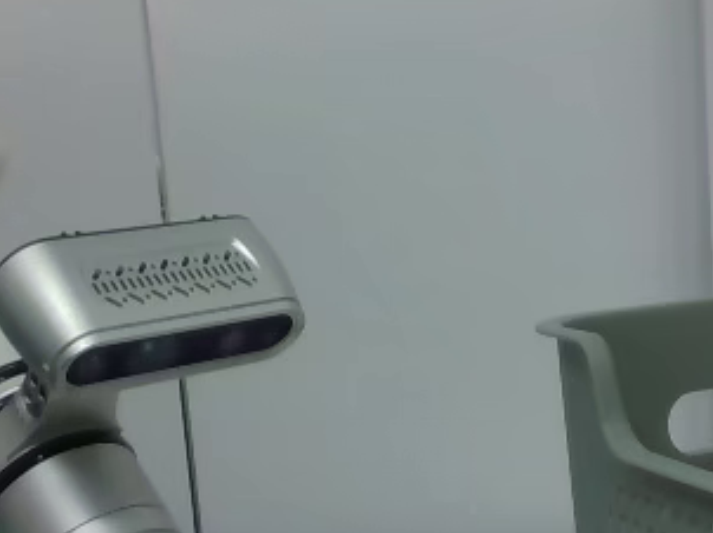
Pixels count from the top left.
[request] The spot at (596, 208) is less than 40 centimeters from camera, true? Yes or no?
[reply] no
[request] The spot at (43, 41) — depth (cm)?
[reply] 84.1 centimeters
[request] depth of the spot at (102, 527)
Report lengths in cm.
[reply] 49.8 centimeters
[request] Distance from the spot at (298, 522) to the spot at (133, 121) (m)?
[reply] 0.275 meters
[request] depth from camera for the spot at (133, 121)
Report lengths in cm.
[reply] 86.0 centimeters
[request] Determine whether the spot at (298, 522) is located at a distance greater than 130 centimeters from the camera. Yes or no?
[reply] no
